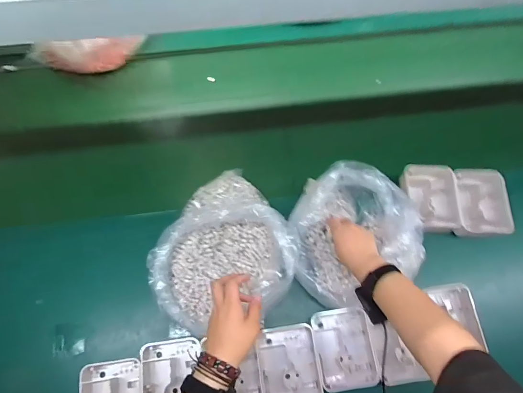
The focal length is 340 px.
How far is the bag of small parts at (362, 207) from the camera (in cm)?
60.8
